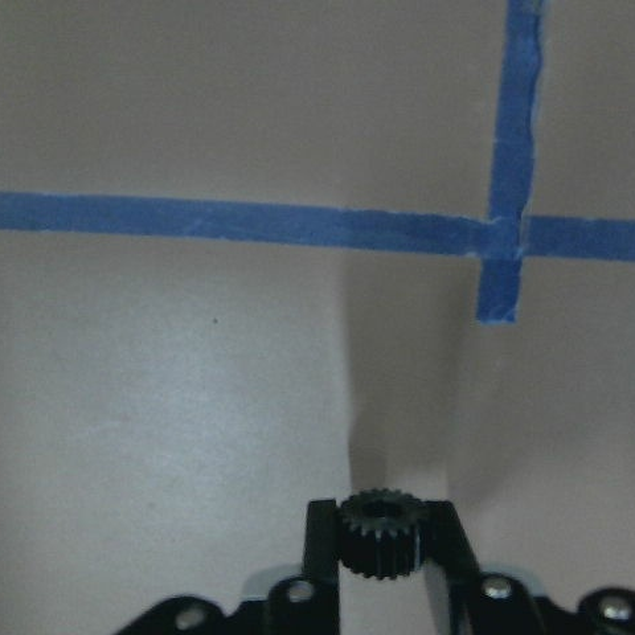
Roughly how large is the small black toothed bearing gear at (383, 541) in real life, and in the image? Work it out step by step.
Actual size: about 2.0 cm
Endpoints: (383, 490), (383, 577)
Size in pixels = 577 - 490 = 87 px
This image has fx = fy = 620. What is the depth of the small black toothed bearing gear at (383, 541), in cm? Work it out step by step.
Depth = focal length * actual size / size in pixels = 620 * 2.0 / 87 = 14.3 cm
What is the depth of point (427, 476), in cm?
16.7
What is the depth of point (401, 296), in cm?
15.7
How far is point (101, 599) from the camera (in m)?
0.19
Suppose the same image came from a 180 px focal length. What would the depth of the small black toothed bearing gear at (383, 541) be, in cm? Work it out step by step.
Depth = focal length * actual size / size in pixels = 180 * 2.0 / 87 = 4.1 cm
